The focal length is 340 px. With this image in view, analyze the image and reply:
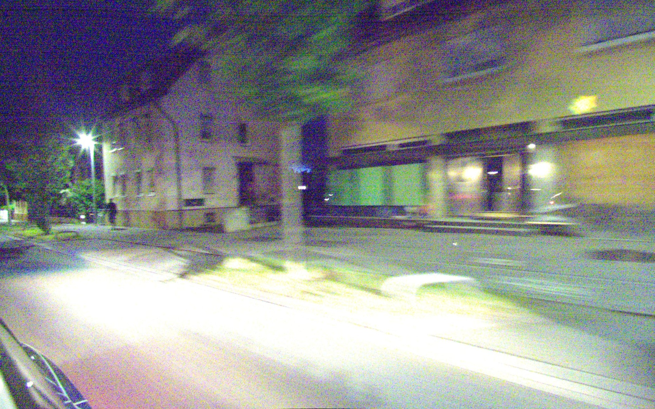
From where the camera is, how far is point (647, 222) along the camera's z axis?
8.02 m

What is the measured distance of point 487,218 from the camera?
11.7 m

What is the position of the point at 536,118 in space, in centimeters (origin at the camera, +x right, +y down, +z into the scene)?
(622, -241, 989)

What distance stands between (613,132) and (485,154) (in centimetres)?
389

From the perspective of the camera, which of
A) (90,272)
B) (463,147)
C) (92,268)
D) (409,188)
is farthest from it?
(409,188)

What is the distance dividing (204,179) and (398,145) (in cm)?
1168

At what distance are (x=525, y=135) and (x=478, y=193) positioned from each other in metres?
3.03

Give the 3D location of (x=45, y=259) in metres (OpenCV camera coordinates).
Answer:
(-8.77, 1.73, 10.76)

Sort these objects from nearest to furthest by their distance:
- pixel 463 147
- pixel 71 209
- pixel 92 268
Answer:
pixel 92 268
pixel 463 147
pixel 71 209

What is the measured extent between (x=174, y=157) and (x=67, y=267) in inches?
398

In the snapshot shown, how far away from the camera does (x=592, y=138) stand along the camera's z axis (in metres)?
8.63

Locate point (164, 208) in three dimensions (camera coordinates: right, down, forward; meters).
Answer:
(-8.35, 0.26, 18.06)

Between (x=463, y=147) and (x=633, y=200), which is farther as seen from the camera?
(x=463, y=147)

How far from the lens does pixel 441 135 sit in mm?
11915

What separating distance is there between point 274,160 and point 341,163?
35.7ft

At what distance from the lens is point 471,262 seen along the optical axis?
21.8 ft

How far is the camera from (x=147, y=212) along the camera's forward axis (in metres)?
19.3

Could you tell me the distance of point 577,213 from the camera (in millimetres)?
9625

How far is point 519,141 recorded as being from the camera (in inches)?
380

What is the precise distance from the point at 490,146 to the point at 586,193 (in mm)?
2681

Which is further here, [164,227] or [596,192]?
[164,227]

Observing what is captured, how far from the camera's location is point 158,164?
18.4 m

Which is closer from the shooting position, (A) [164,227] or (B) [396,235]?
(B) [396,235]
